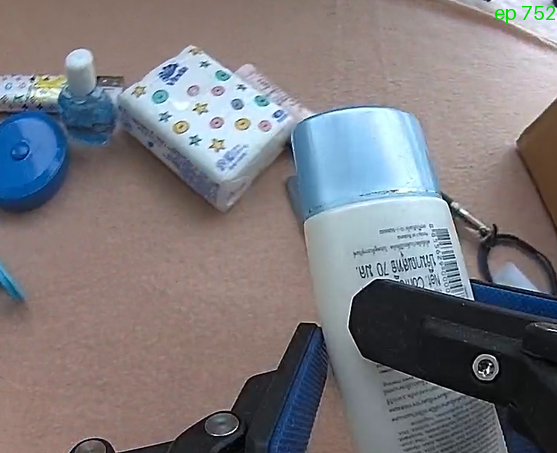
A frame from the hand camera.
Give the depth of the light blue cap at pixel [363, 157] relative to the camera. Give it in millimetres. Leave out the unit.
121
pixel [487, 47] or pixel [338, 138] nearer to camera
pixel [338, 138]
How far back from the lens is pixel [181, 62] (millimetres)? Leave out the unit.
227
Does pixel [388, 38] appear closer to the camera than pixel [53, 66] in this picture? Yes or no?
no
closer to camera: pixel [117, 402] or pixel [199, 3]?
pixel [117, 402]
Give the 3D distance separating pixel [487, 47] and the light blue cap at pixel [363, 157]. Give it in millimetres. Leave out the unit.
303
